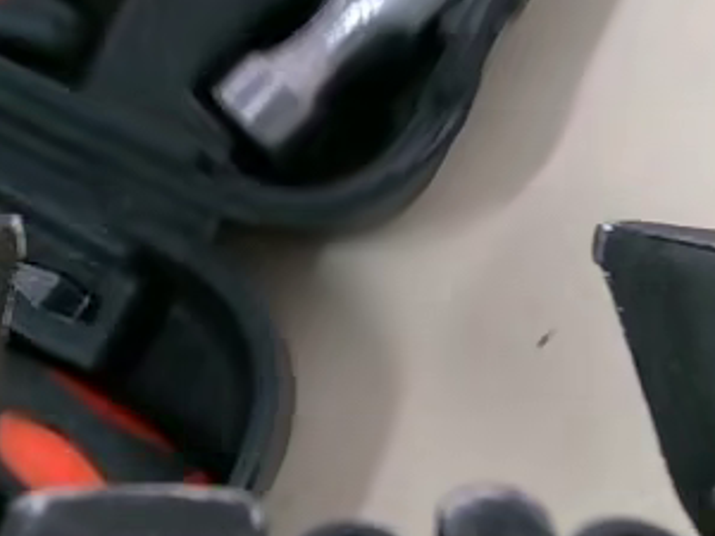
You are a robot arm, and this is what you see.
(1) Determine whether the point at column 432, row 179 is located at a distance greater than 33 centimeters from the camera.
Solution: no
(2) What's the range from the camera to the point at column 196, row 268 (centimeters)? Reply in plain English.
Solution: In camera coordinates, the point at column 196, row 268 has a depth of 18 centimeters.
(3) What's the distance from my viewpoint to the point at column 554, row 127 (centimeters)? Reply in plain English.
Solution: The point at column 554, row 127 sits 19 centimeters from the camera.
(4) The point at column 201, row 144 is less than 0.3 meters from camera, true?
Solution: yes
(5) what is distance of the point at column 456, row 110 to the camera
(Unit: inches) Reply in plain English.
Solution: From the viewpoint of this photo, the point at column 456, row 110 is 7 inches away.
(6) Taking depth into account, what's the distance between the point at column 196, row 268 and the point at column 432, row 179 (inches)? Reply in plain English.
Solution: The point at column 196, row 268 and the point at column 432, row 179 are 2 inches apart.
